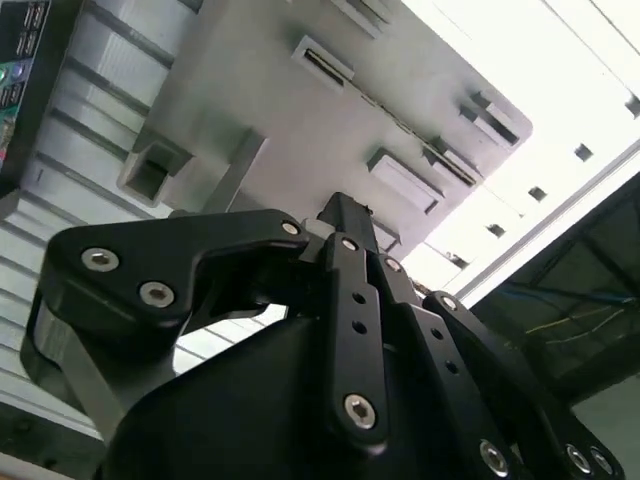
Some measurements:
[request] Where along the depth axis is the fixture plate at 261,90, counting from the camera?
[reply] 258 millimeters
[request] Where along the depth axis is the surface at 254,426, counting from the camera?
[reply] 62 millimeters
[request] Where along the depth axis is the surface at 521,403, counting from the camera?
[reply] 92 millimeters
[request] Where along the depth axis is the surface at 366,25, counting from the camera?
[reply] 215 millimeters
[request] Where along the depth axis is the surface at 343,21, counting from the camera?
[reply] 234 millimeters
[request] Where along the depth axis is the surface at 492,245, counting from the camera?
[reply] 323 millimeters
